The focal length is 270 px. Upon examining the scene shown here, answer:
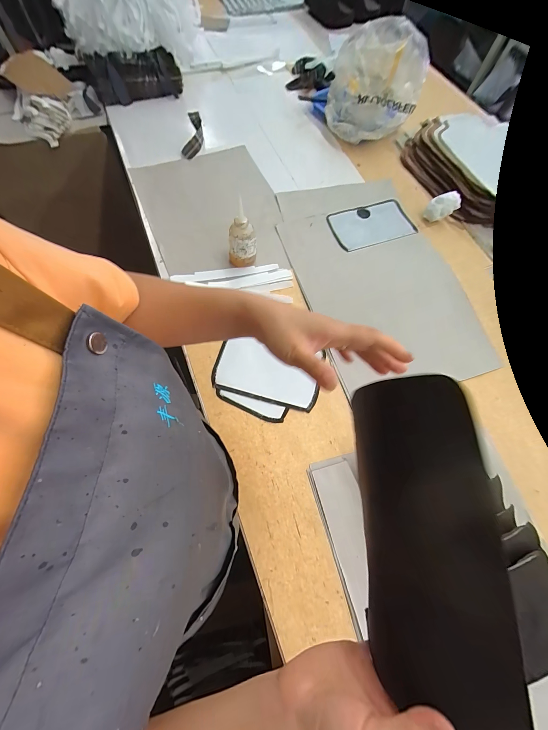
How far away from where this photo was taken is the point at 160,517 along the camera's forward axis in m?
0.186

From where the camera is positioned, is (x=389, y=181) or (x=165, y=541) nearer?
(x=165, y=541)

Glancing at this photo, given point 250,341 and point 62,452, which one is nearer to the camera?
point 62,452

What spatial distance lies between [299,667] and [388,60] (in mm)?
1153

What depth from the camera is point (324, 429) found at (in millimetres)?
538

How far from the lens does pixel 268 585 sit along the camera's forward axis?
1.428 ft

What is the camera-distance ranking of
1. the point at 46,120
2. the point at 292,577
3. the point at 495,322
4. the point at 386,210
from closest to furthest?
the point at 292,577 < the point at 495,322 < the point at 386,210 < the point at 46,120

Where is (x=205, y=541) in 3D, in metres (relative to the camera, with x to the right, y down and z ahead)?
(-0.057, 0.146, 0.223)

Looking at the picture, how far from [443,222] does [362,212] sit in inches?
8.82

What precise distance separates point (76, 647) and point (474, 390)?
0.684m

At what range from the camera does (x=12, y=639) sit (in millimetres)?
114

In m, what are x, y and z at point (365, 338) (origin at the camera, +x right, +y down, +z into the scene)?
(0.080, -0.023, 0.237)

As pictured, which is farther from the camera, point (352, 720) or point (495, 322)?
point (495, 322)

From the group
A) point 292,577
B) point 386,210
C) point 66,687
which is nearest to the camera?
point 66,687

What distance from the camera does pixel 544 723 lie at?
1.226 ft

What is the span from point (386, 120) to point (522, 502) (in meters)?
0.963

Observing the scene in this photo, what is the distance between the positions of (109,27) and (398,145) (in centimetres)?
105.0

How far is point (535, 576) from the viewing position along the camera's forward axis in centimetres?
43.5

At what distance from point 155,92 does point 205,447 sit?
1.201 metres

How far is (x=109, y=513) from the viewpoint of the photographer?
15.5 cm

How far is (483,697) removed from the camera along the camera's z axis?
165 millimetres

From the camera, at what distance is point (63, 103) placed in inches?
34.17

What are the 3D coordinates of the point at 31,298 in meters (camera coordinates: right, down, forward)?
(-0.137, -0.038, 0.152)
